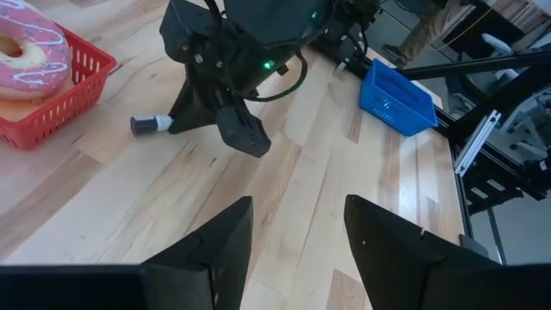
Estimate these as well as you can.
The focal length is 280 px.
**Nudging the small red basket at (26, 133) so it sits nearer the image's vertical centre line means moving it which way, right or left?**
Right

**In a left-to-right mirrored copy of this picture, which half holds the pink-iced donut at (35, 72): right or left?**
Right

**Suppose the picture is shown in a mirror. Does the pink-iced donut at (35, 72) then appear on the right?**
Yes

